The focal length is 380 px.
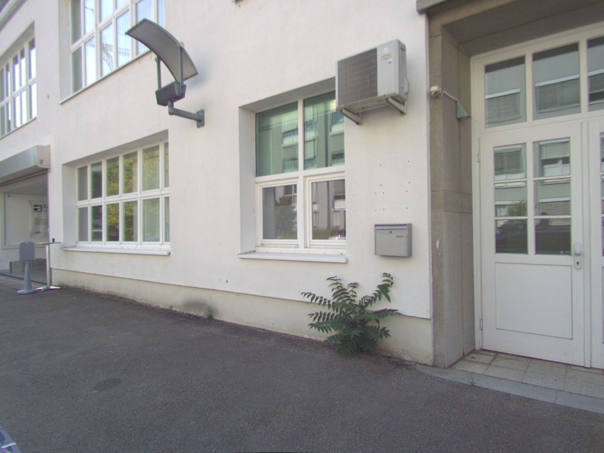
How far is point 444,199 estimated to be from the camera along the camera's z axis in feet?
12.4

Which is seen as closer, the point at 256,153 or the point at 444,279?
the point at 444,279

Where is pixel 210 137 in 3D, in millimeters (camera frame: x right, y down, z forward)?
(-1410, -1331, 5727)

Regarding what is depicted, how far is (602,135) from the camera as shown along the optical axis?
3713 millimetres

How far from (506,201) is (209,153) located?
13.2 feet

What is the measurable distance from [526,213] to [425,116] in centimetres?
148

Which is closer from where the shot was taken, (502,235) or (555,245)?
(502,235)

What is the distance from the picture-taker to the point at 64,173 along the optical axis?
928 centimetres

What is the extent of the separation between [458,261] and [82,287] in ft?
27.1

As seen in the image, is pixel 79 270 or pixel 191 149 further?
pixel 79 270

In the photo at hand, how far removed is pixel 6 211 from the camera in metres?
14.0

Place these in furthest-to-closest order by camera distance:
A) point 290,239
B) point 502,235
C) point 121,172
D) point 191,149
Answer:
point 121,172
point 191,149
point 290,239
point 502,235

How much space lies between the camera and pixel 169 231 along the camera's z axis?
6.38 meters

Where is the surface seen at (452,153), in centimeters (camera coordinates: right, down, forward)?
(149, -71, 387)

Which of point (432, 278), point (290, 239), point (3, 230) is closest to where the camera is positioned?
point (432, 278)

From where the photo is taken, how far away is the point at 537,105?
13.0ft

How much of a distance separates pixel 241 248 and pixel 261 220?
54 centimetres

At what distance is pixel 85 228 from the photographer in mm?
9762

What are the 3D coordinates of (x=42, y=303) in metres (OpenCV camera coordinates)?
(-5.27, 1.53, 7.32)

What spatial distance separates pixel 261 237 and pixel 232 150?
1312 mm

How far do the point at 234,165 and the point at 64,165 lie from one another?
6474 millimetres

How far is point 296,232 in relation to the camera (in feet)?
17.2

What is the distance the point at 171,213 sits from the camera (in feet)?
24.6
